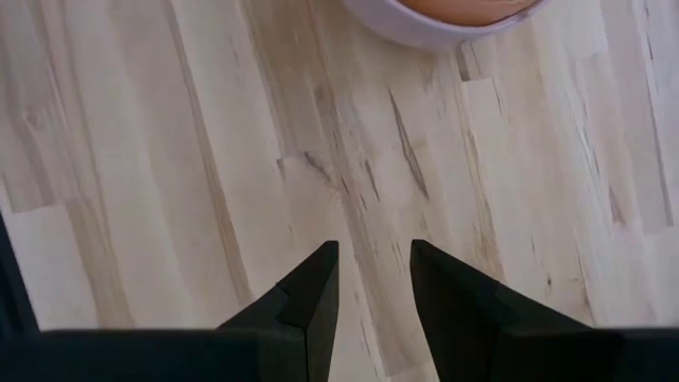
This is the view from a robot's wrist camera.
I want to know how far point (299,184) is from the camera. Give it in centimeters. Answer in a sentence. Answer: In camera coordinates, point (299,184) has a depth of 27.8 cm.
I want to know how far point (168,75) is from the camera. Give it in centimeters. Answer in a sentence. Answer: In camera coordinates, point (168,75) has a depth of 25.5 cm.
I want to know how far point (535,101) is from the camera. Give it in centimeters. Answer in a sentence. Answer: In camera coordinates, point (535,101) has a depth of 32.9 cm.
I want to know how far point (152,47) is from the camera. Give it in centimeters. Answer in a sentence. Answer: In camera coordinates, point (152,47) has a depth of 25.2 cm.
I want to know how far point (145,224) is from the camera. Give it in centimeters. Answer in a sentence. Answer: In camera coordinates, point (145,224) has a depth of 25.3 cm.
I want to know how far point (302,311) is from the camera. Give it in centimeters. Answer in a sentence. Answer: In camera coordinates, point (302,311) has a depth of 6.2 cm.
